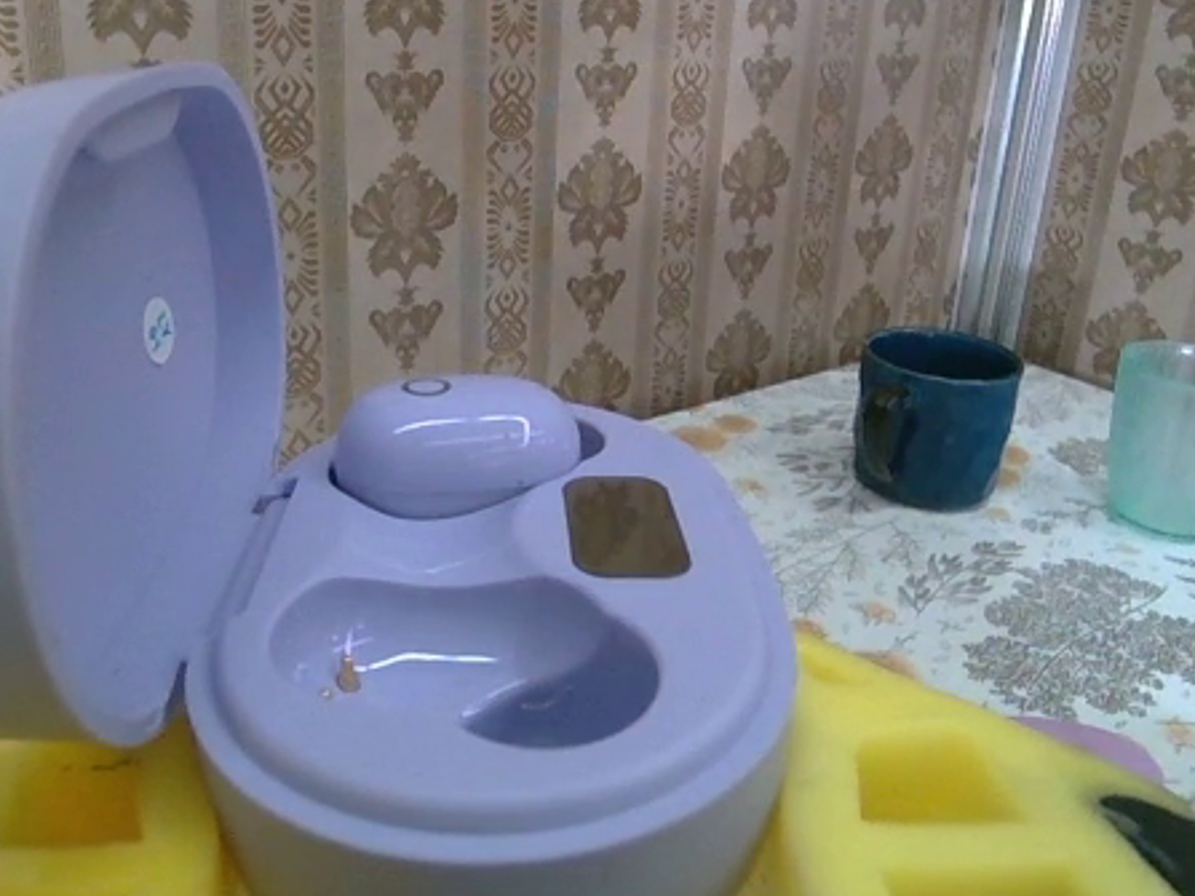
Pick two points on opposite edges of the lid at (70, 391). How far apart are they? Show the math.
Real size ≈ 3.7 cm
Opposite edges: (70, 78), (70, 736)
Size in the image = 736 − 78 = 658 px
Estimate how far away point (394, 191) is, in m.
0.592
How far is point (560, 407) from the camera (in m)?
0.090
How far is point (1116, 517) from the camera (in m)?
0.607
